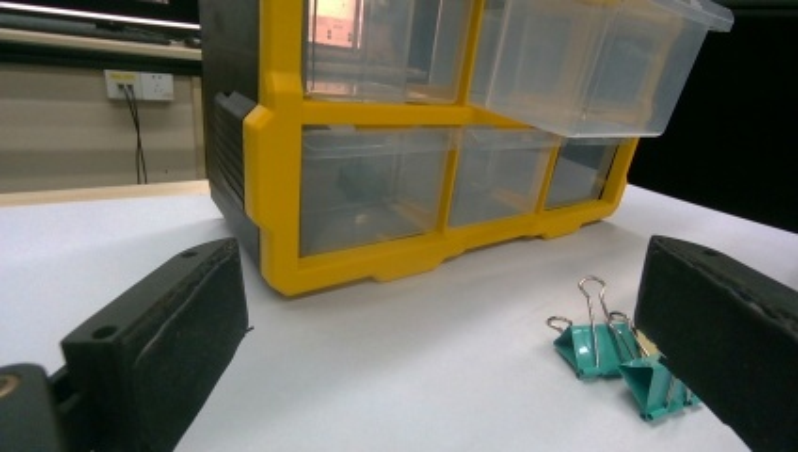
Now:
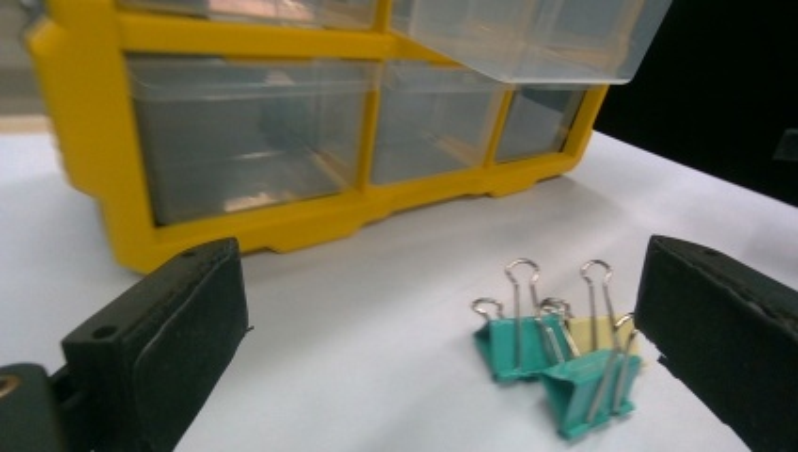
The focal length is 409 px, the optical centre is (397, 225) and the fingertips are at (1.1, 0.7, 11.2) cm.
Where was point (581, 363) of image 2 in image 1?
[653, 358]
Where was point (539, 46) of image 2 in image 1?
[583, 109]
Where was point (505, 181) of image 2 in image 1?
[554, 225]
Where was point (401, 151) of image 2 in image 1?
[466, 201]
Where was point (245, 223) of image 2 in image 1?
[356, 256]
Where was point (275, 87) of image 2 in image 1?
[389, 148]
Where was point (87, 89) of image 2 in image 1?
[279, 152]
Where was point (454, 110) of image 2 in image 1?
[503, 168]
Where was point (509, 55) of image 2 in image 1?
[560, 117]
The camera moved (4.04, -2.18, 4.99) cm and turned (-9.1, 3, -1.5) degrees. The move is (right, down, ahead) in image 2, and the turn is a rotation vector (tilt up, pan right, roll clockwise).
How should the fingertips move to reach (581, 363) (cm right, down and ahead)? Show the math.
In image 1: (653, 358)
Lens distortion: small
With the camera's turn undone = (653, 358) rotated by (9.1, -3, 1.5) degrees = (613, 292)
Parallax in y = 292 - 363 = -71 px
Pixels from centre = 292 - 225 = 67 px
Depth = (focal length · move down - pixels from centre · move ahead) / parallax = (409 · (-2.18) - 67 · 4.99) / (-71) = (-891.62 - 334.33) / (-71) = -1225.95 / (-71) = 17.3 cm
Right of the camera = (x - centre x) · depth / focal length = (581 - 397) · 17.3 / 409 = 7.8 cm
Down from the camera = (y - centre y) · depth / focal length = (363 - 225) · 17.3 / 409 = 5.8 cm
From the fingertips = (right, down, depth) - fingertips = (7.8, 5.8, 17.3) - (1.1, 0.7, 11.2) = (6.7, 5.1, 6.1) cm
Between the fingers? no
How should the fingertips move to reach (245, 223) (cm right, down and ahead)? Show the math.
In image 1: (356, 256)
Lens distortion: small
With the camera's turn undone = (356, 256) rotated by (9.1, -3, 1.5) degrees = (334, 190)
Parallax in x = 334 - 245 = 89 px
Pixels from centre = 334 - 397 = -63 px
Depth = (focal length · move right - pixels from centre · move ahead) / parallax = (409 · 4.04 - (-63) · 4.99) / 89 = (1652.36 - (-314.37)) / 89 = 1966.73 / 89 = 22.1 cm
Right of the camera = (x - centre x) · depth / focal length = (245 - 397) · 22.1 / 409 = -8.2 cm
Down from the camera = (y - centre y) · depth / focal length = (223 - 225) · 22.1 / 409 = -0.1 cm
From the fingertips = (right, down, depth) - fingertips = (-8.2, -0.1, 22.1) - (1.1, 0.7, 11.2) = (-9.3, -0.8, 10.9) cm
Between the fingers? no
